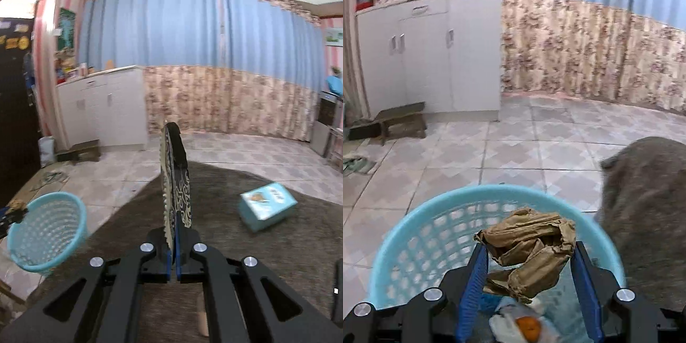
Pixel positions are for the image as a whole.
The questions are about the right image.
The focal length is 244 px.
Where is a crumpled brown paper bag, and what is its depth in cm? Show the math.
Pixel: (528, 250)
Edge pixels: (508, 216), (550, 288)
Size in the image = √((550 - 508)² + (288 - 216)²) = 83 px
Real size ≈ 4.2 cm
Distance = focal length · real size / size in the image = 244 · 4.2 / 83 = 12.3 cm
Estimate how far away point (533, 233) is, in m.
0.114
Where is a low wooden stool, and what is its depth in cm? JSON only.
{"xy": [403, 124], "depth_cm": 147.8}
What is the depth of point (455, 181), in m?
1.121
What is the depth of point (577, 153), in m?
1.386
